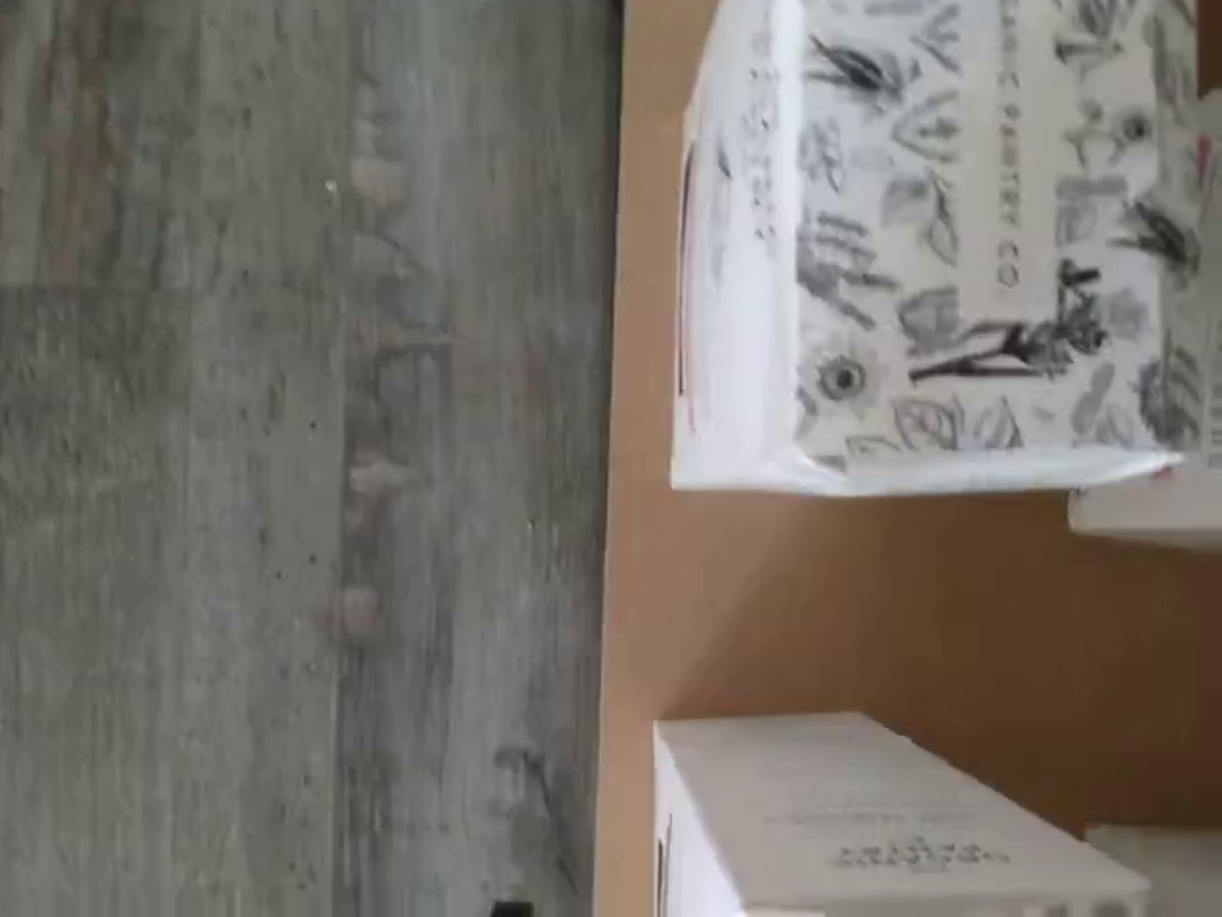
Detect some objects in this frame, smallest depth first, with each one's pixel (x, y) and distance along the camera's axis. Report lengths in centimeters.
- white patterned box: [927, 245]; 17.6 cm
- white box: [831, 814]; 22.4 cm
- white box: [1182, 505]; 29.4 cm
- brown cardboard box: [1077, 679]; 35.8 cm

